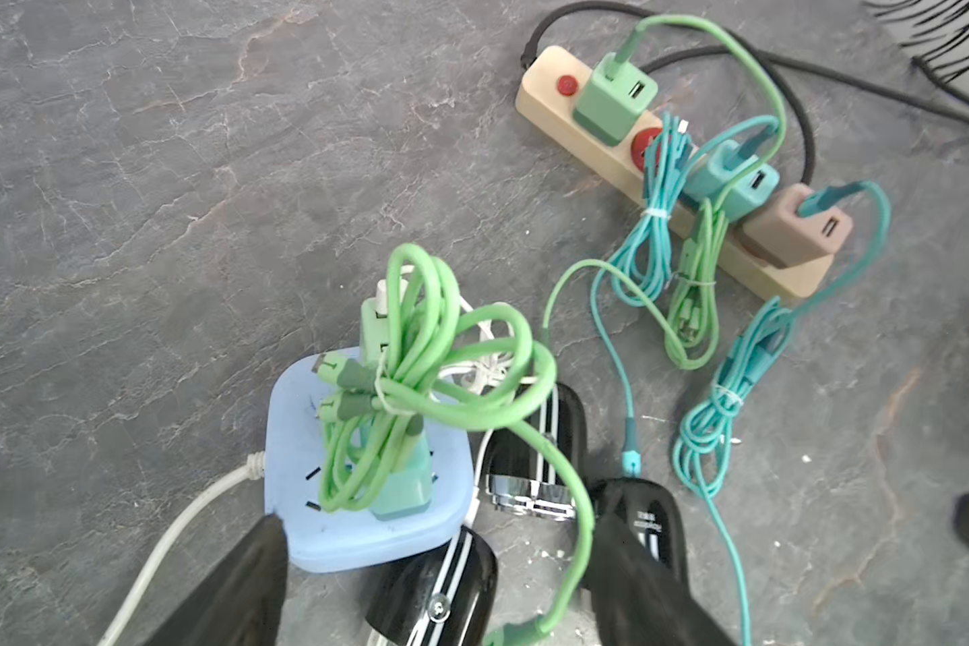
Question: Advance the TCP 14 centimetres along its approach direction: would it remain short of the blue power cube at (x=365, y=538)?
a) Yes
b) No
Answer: b) No

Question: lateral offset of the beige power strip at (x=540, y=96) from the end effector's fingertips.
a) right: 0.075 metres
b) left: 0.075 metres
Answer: a) right: 0.075 metres

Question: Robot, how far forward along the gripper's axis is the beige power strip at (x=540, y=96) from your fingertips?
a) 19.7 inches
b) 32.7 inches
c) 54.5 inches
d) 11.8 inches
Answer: d) 11.8 inches

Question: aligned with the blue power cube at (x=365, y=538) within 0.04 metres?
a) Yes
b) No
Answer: b) No

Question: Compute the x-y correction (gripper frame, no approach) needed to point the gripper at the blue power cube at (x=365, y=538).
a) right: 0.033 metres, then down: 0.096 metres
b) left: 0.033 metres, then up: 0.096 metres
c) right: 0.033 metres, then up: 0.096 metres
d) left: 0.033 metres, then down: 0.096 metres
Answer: d) left: 0.033 metres, then down: 0.096 metres

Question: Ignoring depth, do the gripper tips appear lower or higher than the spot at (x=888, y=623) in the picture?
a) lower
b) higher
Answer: b) higher

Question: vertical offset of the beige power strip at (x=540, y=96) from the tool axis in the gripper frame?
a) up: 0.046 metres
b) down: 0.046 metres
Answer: a) up: 0.046 metres

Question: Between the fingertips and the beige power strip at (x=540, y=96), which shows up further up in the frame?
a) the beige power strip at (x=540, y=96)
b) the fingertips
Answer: a) the beige power strip at (x=540, y=96)

